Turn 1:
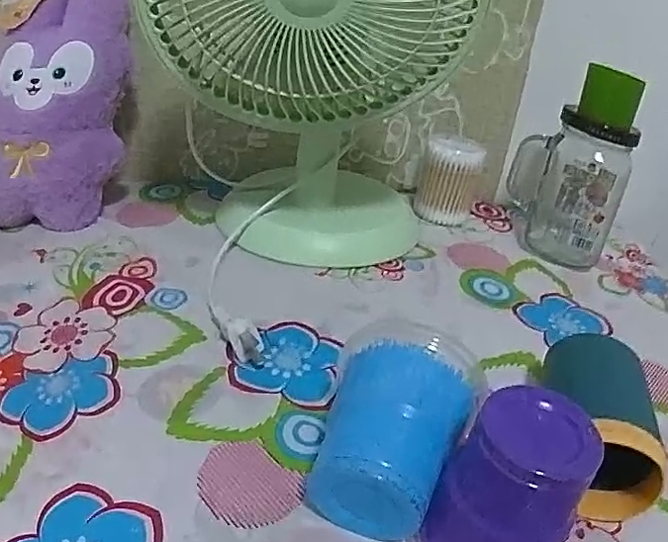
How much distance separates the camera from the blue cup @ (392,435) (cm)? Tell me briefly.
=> Depth: 24.3 cm.
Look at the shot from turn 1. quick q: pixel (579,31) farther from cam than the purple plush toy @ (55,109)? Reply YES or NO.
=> YES
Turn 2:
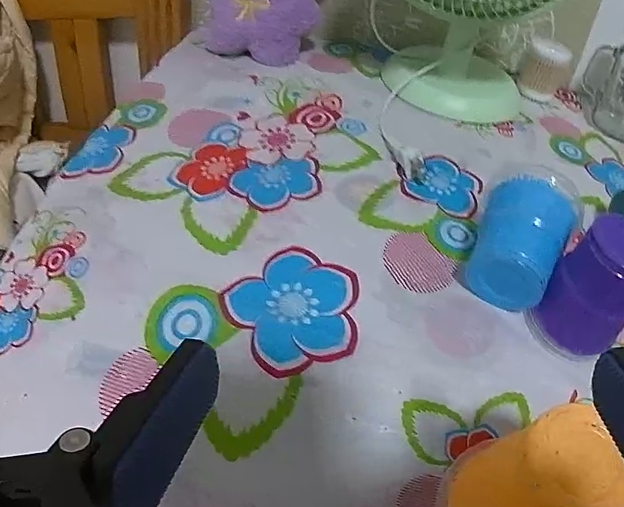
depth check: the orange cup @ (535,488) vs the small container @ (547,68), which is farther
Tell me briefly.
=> The more distant is the small container.
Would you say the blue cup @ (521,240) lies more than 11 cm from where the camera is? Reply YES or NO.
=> YES
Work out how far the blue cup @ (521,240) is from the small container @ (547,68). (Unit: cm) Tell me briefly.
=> Approximately 35.6 cm.
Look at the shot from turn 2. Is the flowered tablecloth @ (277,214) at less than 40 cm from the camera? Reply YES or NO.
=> YES
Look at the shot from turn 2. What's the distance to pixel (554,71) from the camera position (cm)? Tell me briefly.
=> I'd estimate 48.4 cm.
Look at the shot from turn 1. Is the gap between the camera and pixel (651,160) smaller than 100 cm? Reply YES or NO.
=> YES
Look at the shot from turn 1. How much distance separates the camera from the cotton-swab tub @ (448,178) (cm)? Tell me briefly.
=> Depth: 54.9 cm.
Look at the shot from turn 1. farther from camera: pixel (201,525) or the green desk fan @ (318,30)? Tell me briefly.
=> I'd go with the green desk fan @ (318,30).
